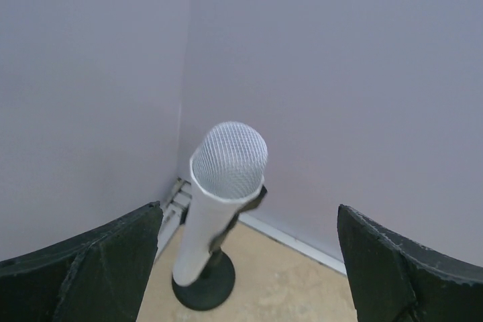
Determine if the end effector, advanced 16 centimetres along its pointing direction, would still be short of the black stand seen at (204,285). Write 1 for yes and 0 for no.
0
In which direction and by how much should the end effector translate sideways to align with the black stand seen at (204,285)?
9.5 centimetres to the left to line up with the black stand seen at (204,285).
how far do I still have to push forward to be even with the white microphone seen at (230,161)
Looks like 3.3 centimetres.
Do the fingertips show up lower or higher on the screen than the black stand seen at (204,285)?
The fingertips are higher in the photo.
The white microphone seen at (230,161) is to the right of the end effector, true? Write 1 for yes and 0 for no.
0
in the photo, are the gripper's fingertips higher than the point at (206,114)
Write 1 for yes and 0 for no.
0.
